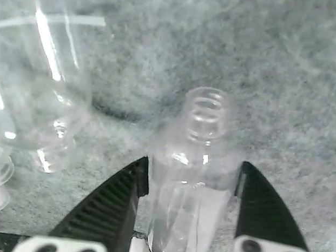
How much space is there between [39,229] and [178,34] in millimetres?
201

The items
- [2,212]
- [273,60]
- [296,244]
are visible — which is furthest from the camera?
[2,212]

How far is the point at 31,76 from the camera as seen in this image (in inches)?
4.56

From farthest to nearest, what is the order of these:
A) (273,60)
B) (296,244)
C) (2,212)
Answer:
(2,212), (273,60), (296,244)

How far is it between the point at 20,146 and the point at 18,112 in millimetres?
25

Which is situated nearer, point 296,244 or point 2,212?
point 296,244

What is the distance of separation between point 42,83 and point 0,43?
23 millimetres

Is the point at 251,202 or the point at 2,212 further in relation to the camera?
the point at 2,212

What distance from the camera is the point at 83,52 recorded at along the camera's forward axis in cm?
10.8

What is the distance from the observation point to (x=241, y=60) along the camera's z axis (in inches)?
4.22

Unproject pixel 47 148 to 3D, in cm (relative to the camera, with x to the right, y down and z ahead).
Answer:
(-7.0, 1.3, 14.5)

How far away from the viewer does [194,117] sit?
0.376ft

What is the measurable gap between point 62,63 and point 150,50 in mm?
40

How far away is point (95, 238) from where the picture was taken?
84mm

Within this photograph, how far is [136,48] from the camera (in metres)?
0.106

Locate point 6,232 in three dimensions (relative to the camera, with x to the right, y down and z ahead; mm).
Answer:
(-142, 94, 215)

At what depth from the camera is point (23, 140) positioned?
142 mm

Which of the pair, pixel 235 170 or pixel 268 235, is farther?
pixel 235 170

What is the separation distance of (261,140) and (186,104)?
5.0 centimetres

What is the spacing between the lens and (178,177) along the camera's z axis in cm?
12.8

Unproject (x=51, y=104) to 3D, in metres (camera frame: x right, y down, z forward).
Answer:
(-0.059, -0.011, 0.125)

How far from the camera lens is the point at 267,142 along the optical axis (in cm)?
13.6
